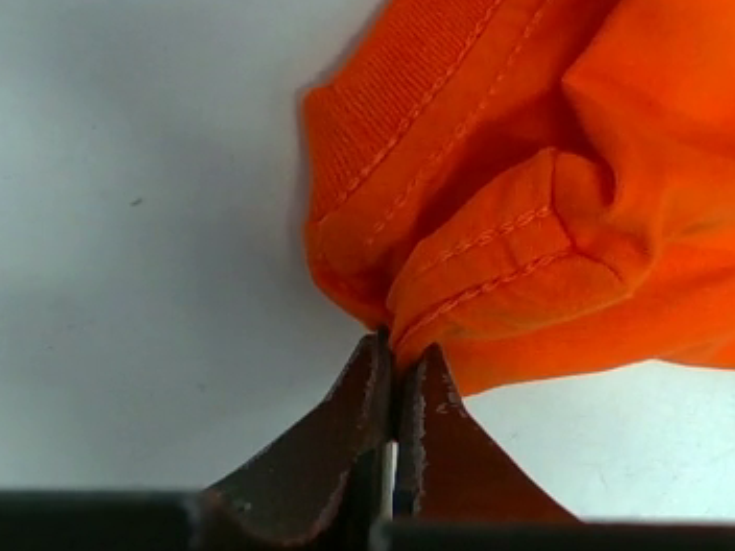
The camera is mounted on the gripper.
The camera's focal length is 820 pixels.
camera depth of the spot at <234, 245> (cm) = 15.0
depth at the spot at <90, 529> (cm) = 3.5
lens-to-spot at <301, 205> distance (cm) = 15.2
